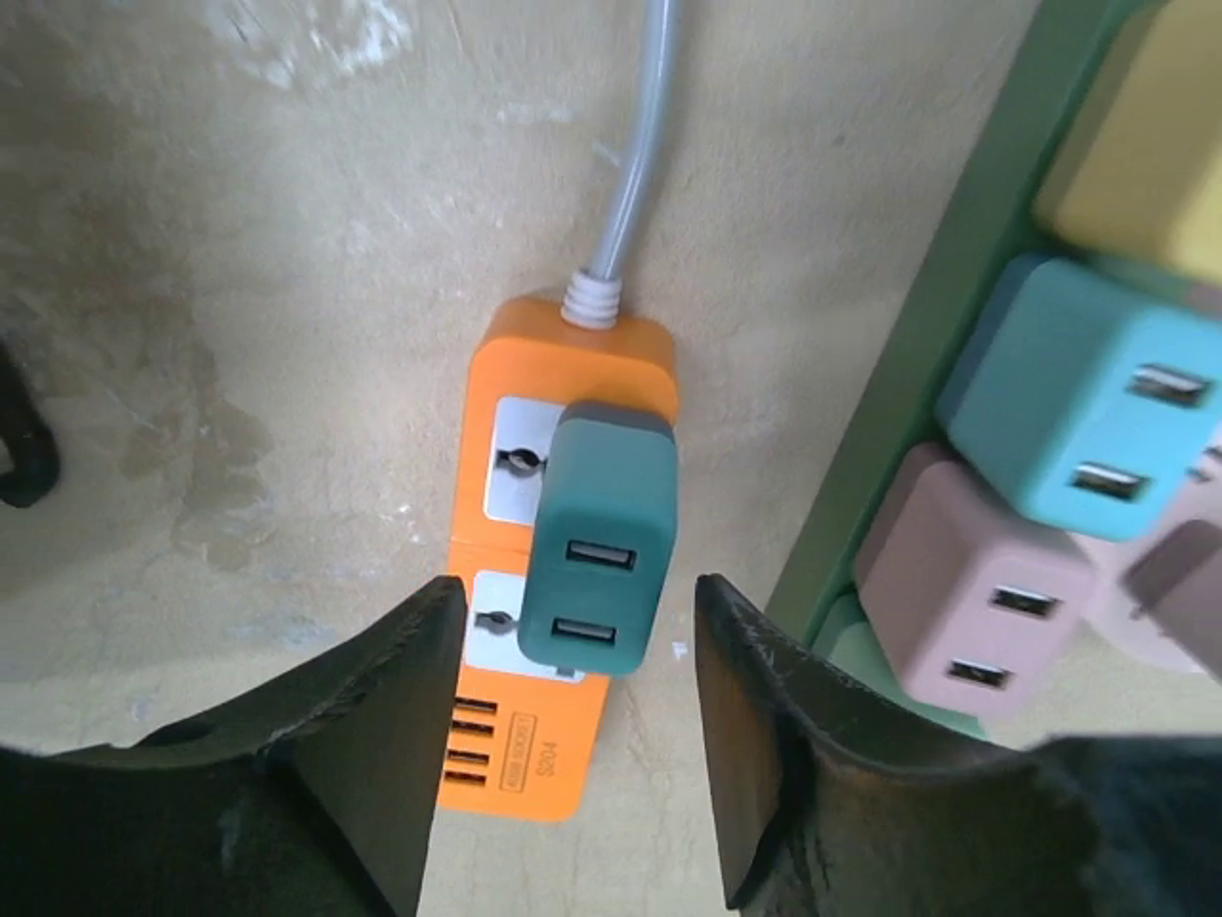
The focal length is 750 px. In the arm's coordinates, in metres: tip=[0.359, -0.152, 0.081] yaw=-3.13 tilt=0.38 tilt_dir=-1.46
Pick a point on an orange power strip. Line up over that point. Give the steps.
Orange power strip: at (547, 749)
Where the gripper would land: (579, 589)
Error right in the picture ≈ -0.015 m
Error up in the picture ≈ -0.086 m
Picture right, in the arm's axes = (cos(yaw), sin(yaw)) = (cos(-3.13), sin(-3.13)) = (-1.000, -0.012)
Picture up, in the arm's axes = (-sin(yaw), cos(yaw)) = (0.012, -1.000)
Move = error right × picture right + error up × picture up = -0.015 × (-1.000, -0.012) + (-0.086) × (0.012, -1.000) = (0.014, 0.086) m
New position = tip + move = (0.359, -0.152) + (0.014, 0.086) = (0.373, -0.066) m
Length of the move = √(0.014² + 0.086²) = 0.087 m
Lined up to begin with (within 0.02 m)? 0.087 ≥ 0.02, so no
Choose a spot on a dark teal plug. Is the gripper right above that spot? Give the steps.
Dark teal plug: at (598, 543)
Where the gripper would land: (579, 589)
Error right in the picture ≈ 0.004 m
Error up in the picture ≈ 0.016 m
Picture right, in the arm's axes = (cos(yaw), sin(yaw)) = (cos(-3.13), sin(-3.13)) = (-1.000, -0.012)
Picture up, in the arm's axes = (-sin(yaw), cos(yaw)) = (0.012, -1.000)
Move = error right × picture right + error up × picture up = 0.004 × (-1.000, -0.012) + 0.016 × (0.012, -1.000) = (-0.004, -0.016) m
New position = tip + move = (0.359, -0.152) + (-0.004, -0.016) = (0.355, -0.168) m
Length of the move = √((-0.004)² + (-0.016)²) = 0.016 m
Lined up (within 0.02 m)? 0.016 < 0.02, so yes
